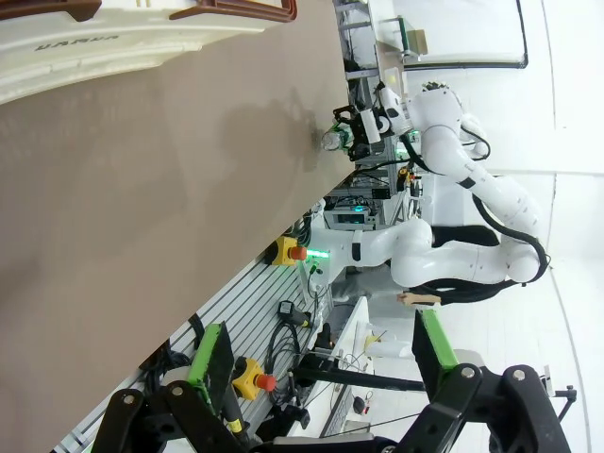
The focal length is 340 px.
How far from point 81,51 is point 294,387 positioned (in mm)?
1073

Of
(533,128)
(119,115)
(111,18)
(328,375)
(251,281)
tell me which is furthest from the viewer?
(533,128)

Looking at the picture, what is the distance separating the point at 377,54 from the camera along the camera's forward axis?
2195 millimetres

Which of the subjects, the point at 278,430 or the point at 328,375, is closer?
the point at 278,430

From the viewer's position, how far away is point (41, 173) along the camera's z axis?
264mm

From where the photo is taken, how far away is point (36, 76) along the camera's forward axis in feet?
0.613

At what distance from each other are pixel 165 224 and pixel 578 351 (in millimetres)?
3396

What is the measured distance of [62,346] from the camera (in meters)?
0.284

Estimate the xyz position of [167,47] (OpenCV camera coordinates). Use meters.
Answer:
(-0.135, -0.184, 0.289)

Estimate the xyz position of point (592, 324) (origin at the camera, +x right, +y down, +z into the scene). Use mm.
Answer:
(2873, 917, 2423)

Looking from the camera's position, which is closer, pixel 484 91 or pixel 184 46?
pixel 184 46

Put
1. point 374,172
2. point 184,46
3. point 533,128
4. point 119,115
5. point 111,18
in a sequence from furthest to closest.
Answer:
1. point 533,128
2. point 374,172
3. point 119,115
4. point 184,46
5. point 111,18

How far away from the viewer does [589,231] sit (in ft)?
10.551

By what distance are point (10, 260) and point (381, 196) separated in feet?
8.928

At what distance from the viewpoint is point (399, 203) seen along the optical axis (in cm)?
266.1

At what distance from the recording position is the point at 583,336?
2.345m

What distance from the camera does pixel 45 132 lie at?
0.262 meters

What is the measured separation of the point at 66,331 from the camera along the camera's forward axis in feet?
0.951

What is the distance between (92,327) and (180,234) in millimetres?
180

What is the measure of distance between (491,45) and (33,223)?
4170 millimetres

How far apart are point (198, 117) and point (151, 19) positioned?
30.5 cm

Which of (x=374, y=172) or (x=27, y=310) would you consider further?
(x=374, y=172)

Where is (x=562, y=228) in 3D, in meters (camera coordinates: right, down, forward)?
(3.247, -0.037, 3.420)
